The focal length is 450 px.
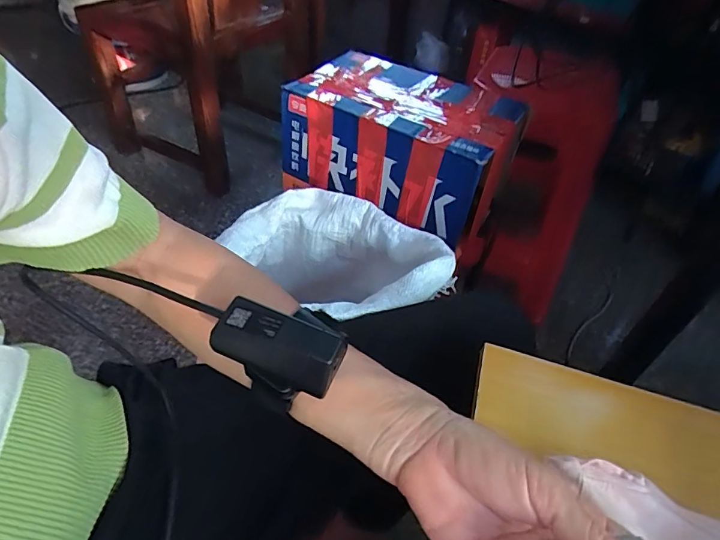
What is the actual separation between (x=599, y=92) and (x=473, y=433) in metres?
0.709

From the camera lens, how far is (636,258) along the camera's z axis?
1095 millimetres

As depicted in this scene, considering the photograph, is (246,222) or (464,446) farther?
(246,222)

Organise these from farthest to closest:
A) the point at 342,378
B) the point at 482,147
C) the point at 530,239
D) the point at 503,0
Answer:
1. the point at 503,0
2. the point at 530,239
3. the point at 482,147
4. the point at 342,378

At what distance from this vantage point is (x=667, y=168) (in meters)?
1.165

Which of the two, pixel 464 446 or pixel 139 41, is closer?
pixel 464 446

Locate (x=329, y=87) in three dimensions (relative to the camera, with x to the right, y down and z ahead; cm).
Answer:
(-4.8, -28.2, 69.2)

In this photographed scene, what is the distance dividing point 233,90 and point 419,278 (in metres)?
1.242

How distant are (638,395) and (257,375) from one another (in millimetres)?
275

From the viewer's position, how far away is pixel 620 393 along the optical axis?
1.093 ft

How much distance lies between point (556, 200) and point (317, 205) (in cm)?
56.3

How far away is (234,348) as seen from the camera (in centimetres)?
24.1

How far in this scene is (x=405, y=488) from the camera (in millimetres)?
240

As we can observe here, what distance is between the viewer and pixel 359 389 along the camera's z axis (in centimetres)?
26.3

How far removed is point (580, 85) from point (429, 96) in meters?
0.248

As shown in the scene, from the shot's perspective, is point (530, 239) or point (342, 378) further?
point (530, 239)

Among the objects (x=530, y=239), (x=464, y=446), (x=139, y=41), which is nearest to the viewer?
(x=464, y=446)

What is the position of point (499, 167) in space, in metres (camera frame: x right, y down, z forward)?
(0.214, -0.158, 0.689)

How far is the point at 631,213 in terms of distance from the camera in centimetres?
112.3

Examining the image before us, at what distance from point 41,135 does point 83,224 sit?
0.047 meters

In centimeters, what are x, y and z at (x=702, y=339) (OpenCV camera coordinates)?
(80.8, 16.4, 106.0)

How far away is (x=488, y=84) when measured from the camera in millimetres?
825

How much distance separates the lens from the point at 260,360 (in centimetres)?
23.8
